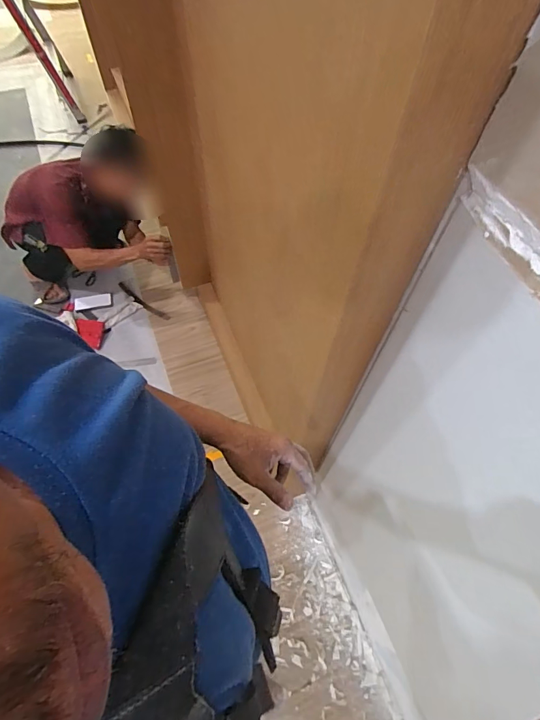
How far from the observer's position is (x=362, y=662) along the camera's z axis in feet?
3.94

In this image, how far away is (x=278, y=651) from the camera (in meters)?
1.22

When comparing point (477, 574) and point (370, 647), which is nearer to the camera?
point (477, 574)

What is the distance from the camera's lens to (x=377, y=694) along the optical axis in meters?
1.14

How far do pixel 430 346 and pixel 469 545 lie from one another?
0.28 m

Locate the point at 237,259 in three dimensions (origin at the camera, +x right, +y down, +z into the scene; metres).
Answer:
(-0.117, -0.364, 1.491)

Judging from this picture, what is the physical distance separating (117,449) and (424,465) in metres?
0.46

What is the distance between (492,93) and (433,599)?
0.78 metres

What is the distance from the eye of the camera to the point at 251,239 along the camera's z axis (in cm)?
143.1

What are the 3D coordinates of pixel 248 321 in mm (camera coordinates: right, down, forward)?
(-82, -143, 1533)

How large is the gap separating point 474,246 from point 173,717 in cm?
39.8

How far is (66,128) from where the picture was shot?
7.464 ft

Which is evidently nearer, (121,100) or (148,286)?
(148,286)

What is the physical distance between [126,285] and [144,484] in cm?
164.3

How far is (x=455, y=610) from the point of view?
66.1 centimetres

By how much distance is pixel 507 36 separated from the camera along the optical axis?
0.26m

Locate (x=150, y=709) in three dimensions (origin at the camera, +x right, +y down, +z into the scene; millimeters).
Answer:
(-58, 170, 200)

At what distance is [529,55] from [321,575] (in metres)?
1.38

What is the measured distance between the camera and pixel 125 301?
1.76 metres

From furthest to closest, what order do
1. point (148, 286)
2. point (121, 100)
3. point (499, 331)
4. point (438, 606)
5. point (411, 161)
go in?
point (121, 100), point (148, 286), point (438, 606), point (499, 331), point (411, 161)

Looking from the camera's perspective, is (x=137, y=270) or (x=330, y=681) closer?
(x=330, y=681)

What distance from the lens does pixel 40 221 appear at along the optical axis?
59.58 inches

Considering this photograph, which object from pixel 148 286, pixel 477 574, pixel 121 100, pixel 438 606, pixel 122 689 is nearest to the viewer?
pixel 122 689
